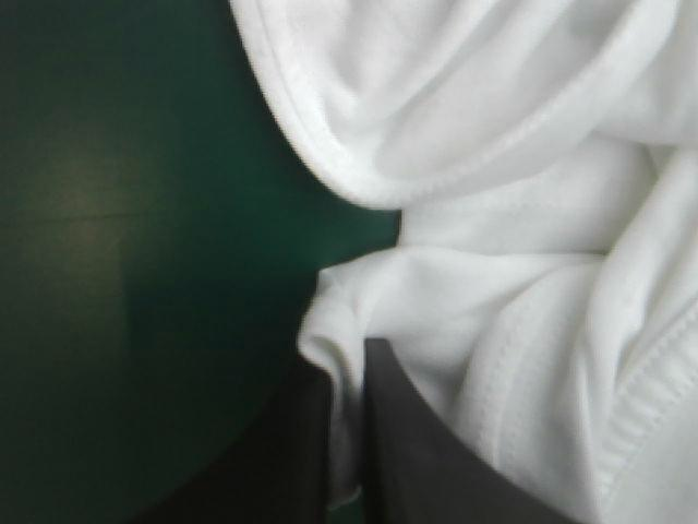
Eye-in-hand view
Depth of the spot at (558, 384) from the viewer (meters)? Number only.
0.120
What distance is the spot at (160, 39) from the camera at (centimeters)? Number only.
11.4
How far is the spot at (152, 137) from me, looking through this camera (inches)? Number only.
4.7
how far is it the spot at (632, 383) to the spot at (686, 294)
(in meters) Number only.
0.022
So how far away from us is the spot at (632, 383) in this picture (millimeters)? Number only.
117
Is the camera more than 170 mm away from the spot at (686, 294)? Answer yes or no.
no
